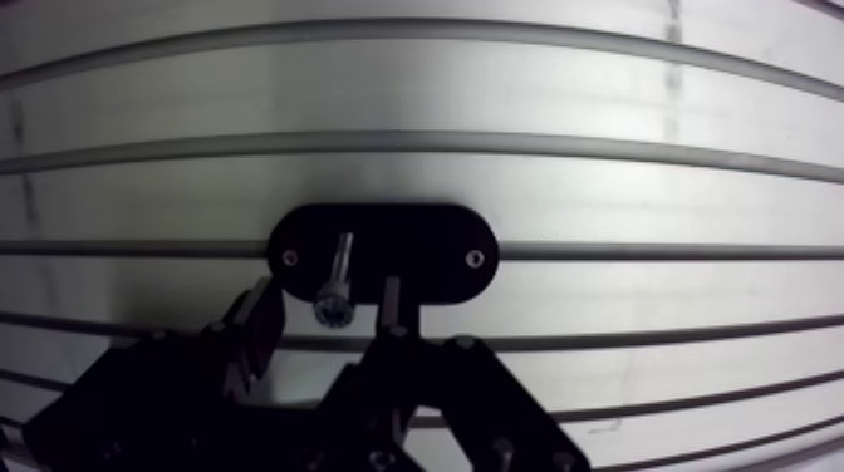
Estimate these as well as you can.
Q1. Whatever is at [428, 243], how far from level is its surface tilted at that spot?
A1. 10°

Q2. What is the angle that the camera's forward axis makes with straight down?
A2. 17°

